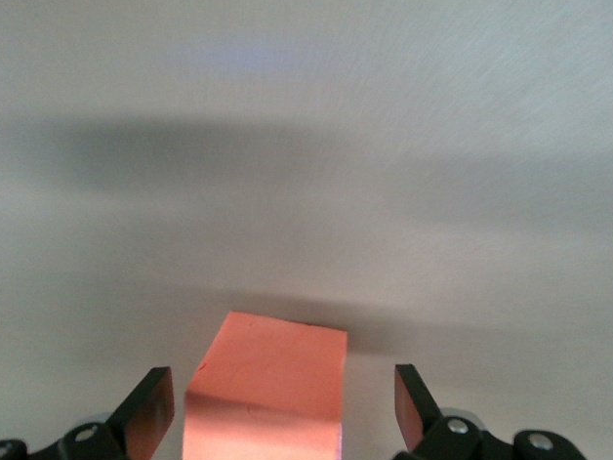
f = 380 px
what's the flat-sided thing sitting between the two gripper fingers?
a block
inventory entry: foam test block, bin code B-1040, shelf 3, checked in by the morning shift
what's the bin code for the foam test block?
the bin code for the foam test block is B-1040.
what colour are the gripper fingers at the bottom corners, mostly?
mostly black
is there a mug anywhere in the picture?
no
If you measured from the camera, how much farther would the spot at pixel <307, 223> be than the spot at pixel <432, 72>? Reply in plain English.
About 0.025 m further away.
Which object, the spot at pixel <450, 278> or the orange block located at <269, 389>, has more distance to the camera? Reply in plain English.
The spot at pixel <450, 278> is further.
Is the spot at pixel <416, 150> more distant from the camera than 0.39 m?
no
